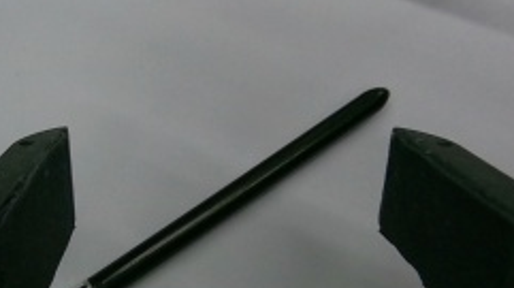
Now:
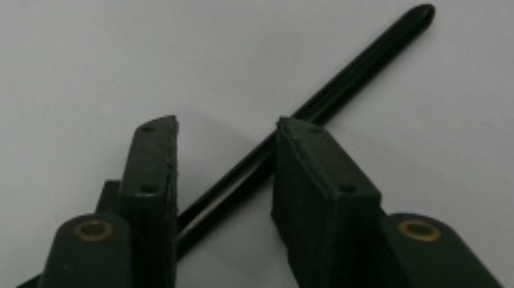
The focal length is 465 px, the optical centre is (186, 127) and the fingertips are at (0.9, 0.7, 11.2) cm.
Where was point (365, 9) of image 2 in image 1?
[323, 80]
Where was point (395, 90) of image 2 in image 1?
[347, 159]
